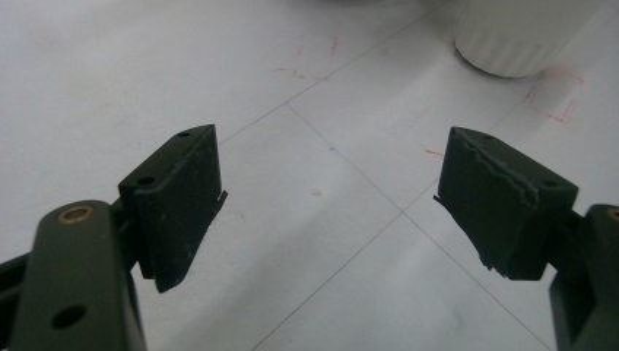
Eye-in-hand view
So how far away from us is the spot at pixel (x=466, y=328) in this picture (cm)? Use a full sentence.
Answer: From the viewpoint of this photo, the spot at pixel (x=466, y=328) is 13.1 centimetres away.
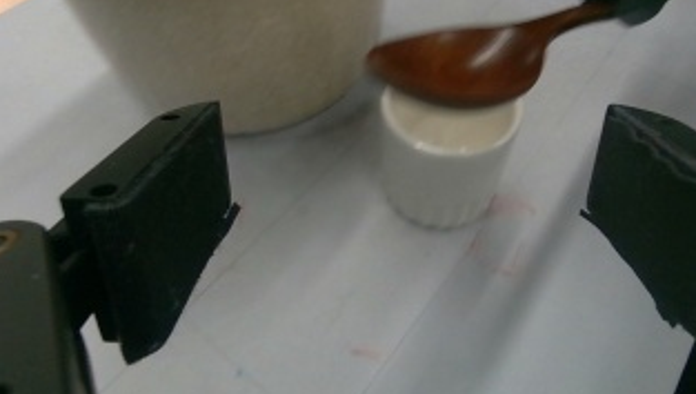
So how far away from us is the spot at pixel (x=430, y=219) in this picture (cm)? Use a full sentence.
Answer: From the viewpoint of this photo, the spot at pixel (x=430, y=219) is 24.8 centimetres away.
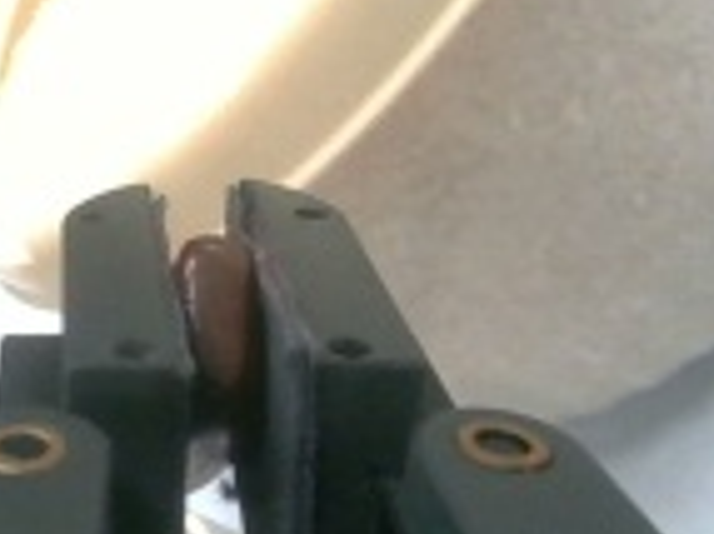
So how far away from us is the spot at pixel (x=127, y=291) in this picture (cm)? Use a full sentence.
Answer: From the viewpoint of this photo, the spot at pixel (x=127, y=291) is 8.9 centimetres away.
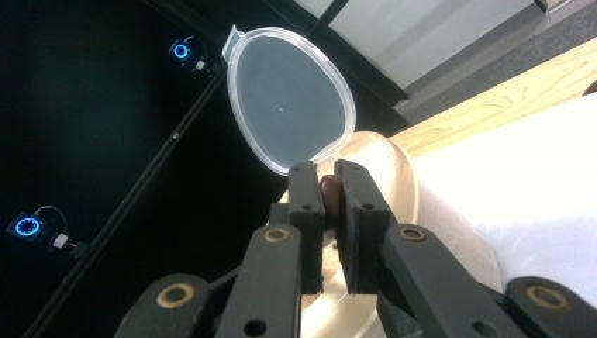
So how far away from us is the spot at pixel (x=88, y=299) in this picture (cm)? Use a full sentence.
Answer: From the viewpoint of this photo, the spot at pixel (x=88, y=299) is 100.7 centimetres away.
